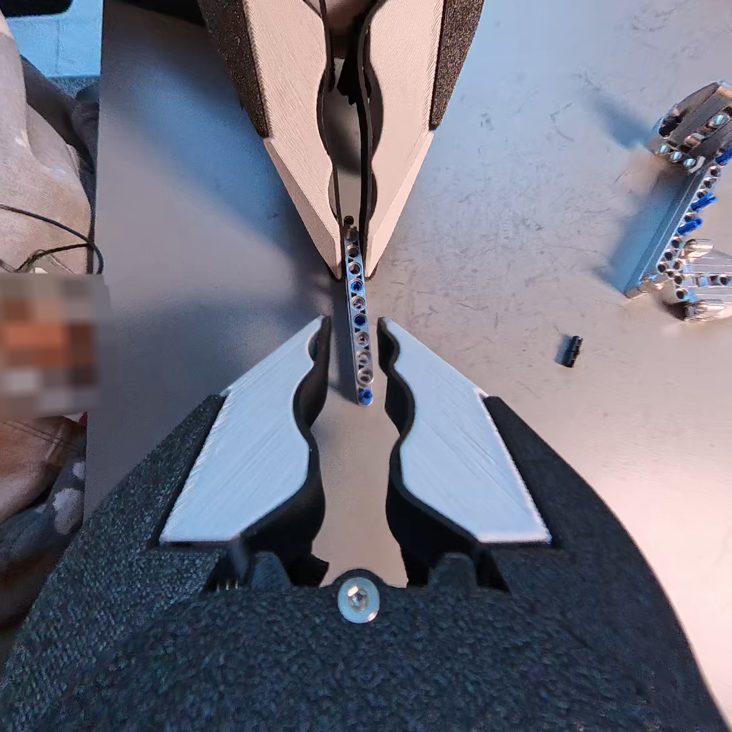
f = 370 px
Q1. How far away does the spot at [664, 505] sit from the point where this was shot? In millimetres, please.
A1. Looks like 179 millimetres.

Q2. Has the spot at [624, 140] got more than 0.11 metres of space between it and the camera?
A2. Yes

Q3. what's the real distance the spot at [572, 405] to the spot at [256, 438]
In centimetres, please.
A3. I'd say 16.3 centimetres.

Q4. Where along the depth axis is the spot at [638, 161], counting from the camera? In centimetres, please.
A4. I'd say 21.1 centimetres.

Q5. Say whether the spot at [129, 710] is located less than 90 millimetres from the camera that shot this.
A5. Yes

